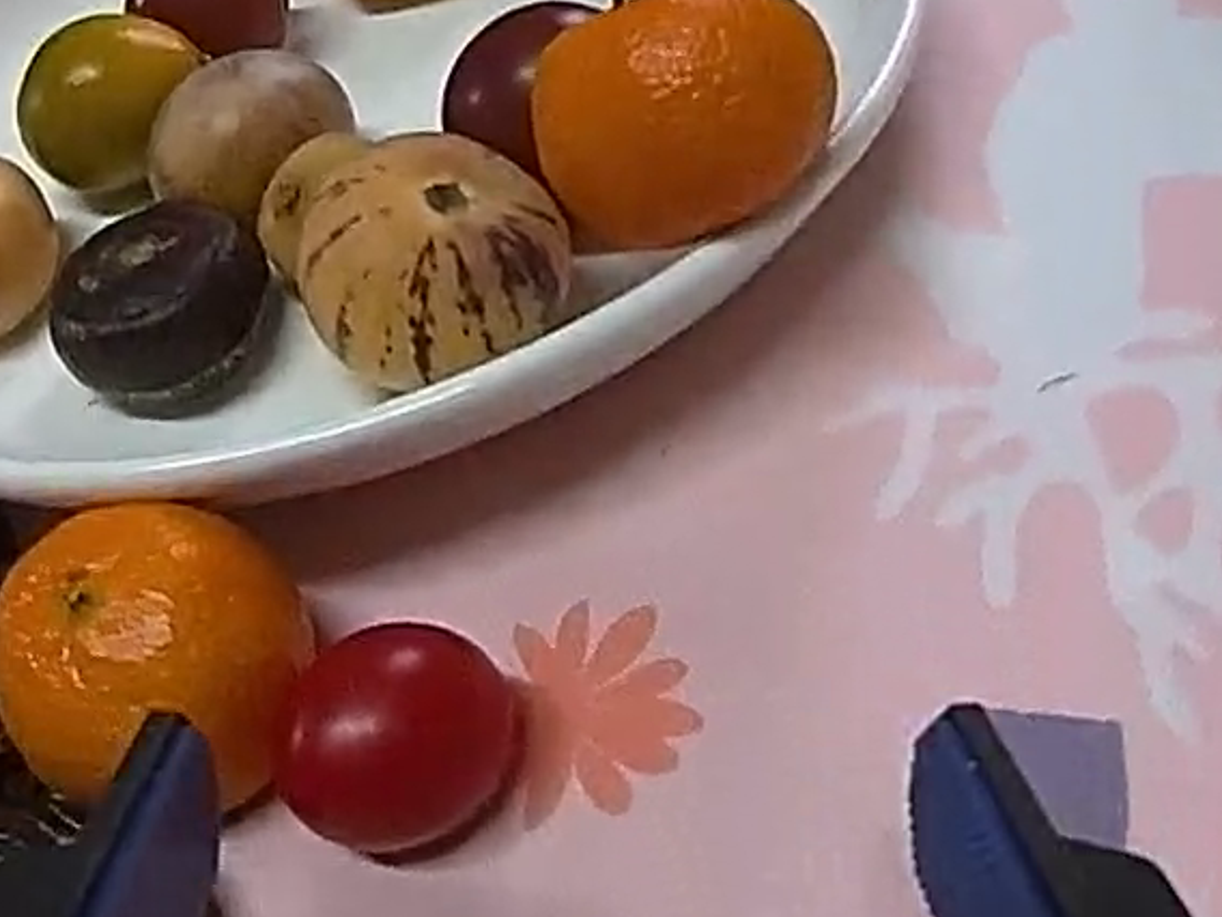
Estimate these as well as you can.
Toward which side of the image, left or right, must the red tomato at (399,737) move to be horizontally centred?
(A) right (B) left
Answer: A
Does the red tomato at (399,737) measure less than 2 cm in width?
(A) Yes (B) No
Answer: B
